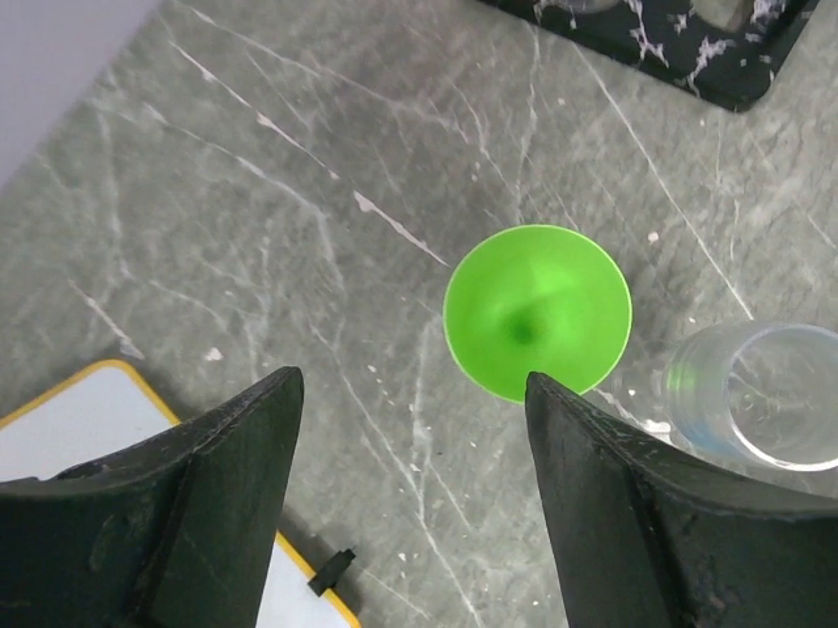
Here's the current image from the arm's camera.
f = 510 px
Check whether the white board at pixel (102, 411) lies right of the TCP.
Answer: Nope
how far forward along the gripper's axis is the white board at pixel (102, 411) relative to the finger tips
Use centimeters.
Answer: ~11.0 centimeters
